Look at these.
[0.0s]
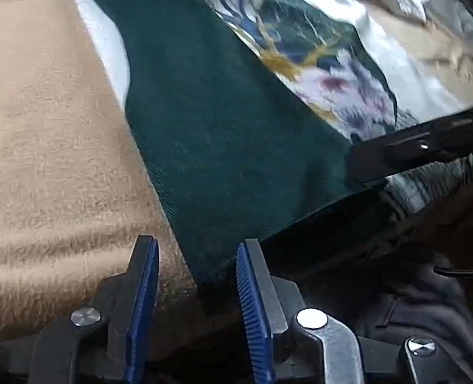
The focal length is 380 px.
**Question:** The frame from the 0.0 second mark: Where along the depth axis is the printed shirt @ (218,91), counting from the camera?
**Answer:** approximately 22.0cm

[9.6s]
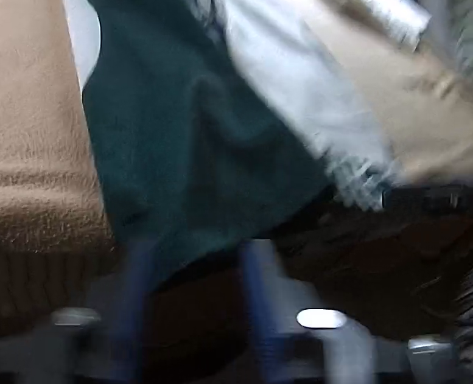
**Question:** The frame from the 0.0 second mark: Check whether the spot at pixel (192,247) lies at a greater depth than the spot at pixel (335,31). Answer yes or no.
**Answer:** no

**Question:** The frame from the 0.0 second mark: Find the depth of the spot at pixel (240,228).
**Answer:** approximately 17.2cm

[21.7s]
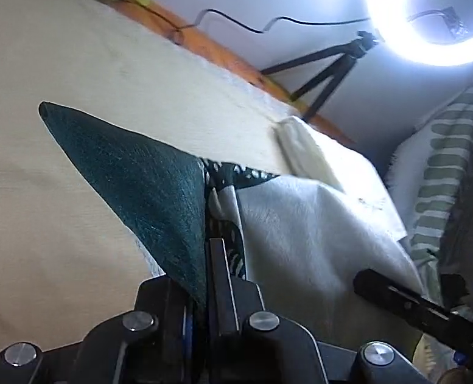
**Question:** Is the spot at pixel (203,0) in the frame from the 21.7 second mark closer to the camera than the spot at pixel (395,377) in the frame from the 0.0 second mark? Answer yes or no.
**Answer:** no

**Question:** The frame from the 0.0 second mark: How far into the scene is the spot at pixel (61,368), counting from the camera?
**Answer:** approximately 5.8cm

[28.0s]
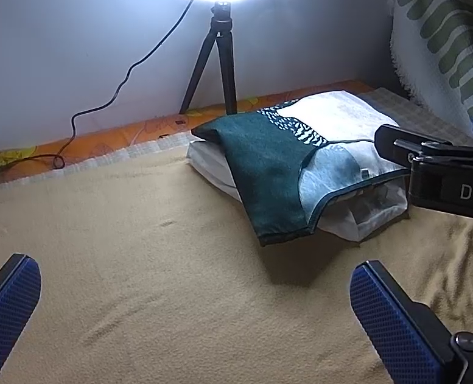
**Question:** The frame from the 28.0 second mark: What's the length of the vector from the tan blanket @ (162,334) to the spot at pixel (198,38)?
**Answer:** approximately 43.1cm

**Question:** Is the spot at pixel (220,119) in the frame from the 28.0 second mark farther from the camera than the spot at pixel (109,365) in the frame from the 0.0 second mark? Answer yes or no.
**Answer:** yes

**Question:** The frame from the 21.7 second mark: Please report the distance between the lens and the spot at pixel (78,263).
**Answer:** approximately 20.0cm

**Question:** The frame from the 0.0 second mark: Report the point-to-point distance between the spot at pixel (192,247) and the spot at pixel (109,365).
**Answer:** approximately 8.9cm

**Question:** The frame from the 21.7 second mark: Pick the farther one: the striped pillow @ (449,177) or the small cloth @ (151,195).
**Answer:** the striped pillow

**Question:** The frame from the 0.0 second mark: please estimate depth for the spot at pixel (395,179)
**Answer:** approximately 24.4cm

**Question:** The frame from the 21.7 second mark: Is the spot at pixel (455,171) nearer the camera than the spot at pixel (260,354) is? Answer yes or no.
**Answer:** no

